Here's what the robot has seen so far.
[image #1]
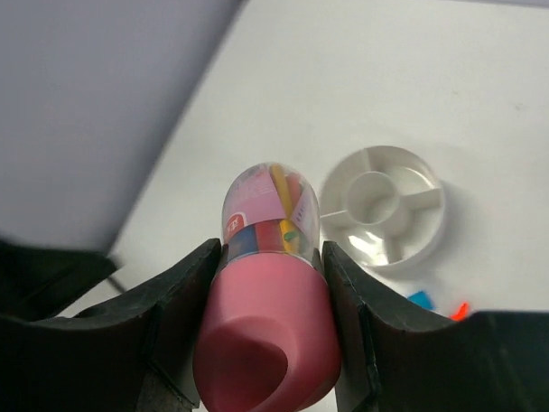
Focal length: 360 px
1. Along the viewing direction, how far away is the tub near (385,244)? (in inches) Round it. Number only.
17
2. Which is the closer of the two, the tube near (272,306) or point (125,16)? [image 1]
tube near (272,306)
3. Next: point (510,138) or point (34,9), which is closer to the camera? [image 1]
point (510,138)
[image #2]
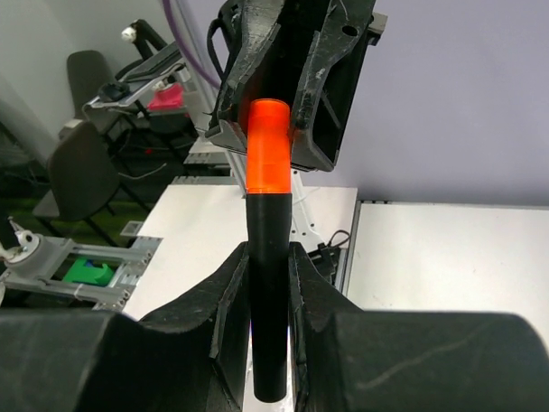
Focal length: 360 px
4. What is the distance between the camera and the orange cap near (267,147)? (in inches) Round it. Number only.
5
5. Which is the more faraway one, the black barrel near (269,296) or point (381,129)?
point (381,129)
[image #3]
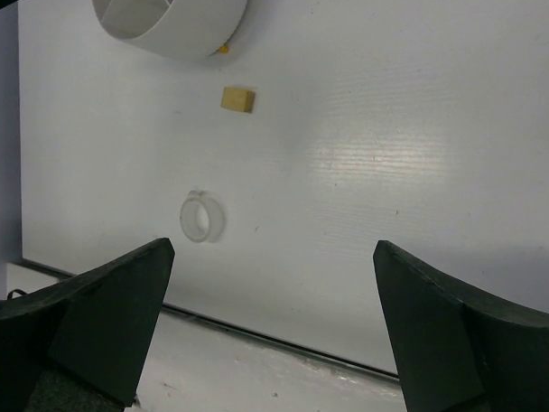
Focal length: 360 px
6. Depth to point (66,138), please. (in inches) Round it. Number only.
23
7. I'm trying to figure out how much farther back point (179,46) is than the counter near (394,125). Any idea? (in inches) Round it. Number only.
2
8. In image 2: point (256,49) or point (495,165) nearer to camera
point (256,49)
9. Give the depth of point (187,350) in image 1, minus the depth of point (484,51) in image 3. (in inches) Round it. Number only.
-6
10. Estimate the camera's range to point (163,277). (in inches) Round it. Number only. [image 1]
4
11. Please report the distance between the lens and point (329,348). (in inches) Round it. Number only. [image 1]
4
